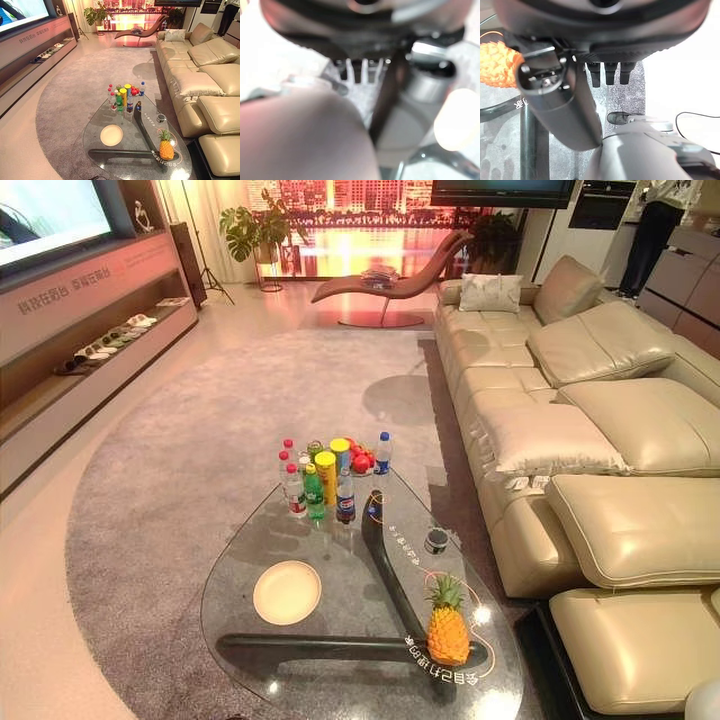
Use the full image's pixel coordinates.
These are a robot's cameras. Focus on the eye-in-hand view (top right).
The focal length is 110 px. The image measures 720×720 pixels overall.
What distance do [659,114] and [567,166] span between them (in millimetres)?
533

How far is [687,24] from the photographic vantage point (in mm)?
44

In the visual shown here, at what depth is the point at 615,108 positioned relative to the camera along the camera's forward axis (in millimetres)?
604

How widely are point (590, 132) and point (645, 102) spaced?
56.5 cm

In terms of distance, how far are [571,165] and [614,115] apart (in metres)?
0.33

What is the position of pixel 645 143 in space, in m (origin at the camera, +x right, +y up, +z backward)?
(0.046, -0.050, -0.112)

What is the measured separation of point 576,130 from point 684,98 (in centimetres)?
66.4

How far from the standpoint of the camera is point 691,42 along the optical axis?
588 millimetres

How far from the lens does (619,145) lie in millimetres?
104

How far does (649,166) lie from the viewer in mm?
86

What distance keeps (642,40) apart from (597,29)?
20mm

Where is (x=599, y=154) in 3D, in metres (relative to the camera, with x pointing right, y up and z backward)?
(0.000, -0.052, -0.097)

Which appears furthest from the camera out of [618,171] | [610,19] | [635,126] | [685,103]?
[685,103]

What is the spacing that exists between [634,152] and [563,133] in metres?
0.07

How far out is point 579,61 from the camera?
0.225ft

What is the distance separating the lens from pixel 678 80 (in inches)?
22.85

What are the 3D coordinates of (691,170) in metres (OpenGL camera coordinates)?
(0.088, -0.073, -0.105)

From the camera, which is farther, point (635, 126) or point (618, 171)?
point (635, 126)

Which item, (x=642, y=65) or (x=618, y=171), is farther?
(x=642, y=65)

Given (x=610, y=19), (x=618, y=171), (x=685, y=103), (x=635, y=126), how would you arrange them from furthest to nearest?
1. (x=685, y=103)
2. (x=635, y=126)
3. (x=618, y=171)
4. (x=610, y=19)

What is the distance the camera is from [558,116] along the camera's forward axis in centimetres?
6.1

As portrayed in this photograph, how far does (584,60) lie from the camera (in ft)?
0.23

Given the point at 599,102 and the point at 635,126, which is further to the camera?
the point at 599,102
